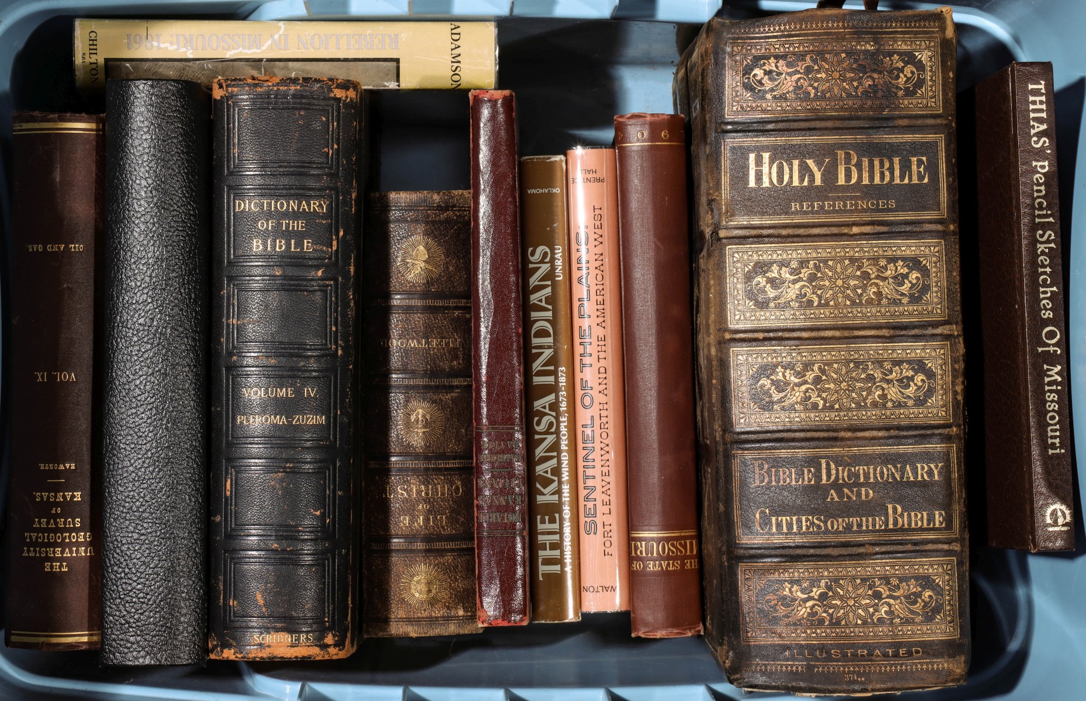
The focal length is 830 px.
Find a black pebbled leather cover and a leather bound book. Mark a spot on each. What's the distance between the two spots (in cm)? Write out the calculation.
Black pebbled leather cover: at (153, 371), depth ≈ 39.9 cm
Leather bound book: at (831, 350), depth ≈ 40.3 cm
Difference in the image plane ≈ 32.8 cm
Depth difference = 40.3 − 39.9 = 0.4 cm
Total distance = √(difference in the image plane² + depth difference²) = √(32.8² + 0.4²) = 32.8 cm
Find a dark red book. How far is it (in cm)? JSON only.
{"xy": [496, 368], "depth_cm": 40.8}
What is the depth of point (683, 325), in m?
0.43
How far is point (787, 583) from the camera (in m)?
0.41
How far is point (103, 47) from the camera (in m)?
0.42
